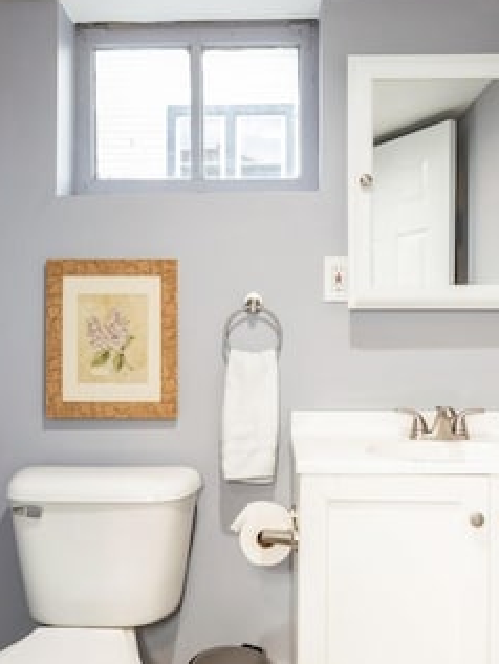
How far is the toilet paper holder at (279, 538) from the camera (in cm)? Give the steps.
Edges: (256, 538), (296, 538)
Real size ≈ 9.8 cm
Size in pixels = 296 - 256 = 40 px
Focal length ≈ 650 px
Depth = focal length × real size / size in pixels = 650 × 9.8 / 40 = 159.3 cm
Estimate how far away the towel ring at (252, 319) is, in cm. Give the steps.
Edges: (259, 293), (223, 361)
Real size ≈ 22.0 cm
Size in pixels = √((259 - 223)² + (361 - 293)²) = 77 px
Depth = focal length × real size / size in pixels = 650 × 22.0 / 77 = 185.7 cm
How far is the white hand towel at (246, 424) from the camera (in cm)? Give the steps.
Edges: (252, 350), (249, 483)
Real size ≈ 36.8 cm
Size in pixels = √((252 - 249)² + (483 - 350)²) = 133 px
Depth = focal length × real size / size in pixels = 650 × 36.8 / 133 = 179.8 cm
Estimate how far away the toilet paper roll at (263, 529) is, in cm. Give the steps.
Edges: (230, 529), (297, 529)
Real size ≈ 16.6 cm
Size in pixels = 297 - 230 = 67 px
Depth = focal length × real size / size in pixels = 650 × 16.6 / 67 = 161.0 cm
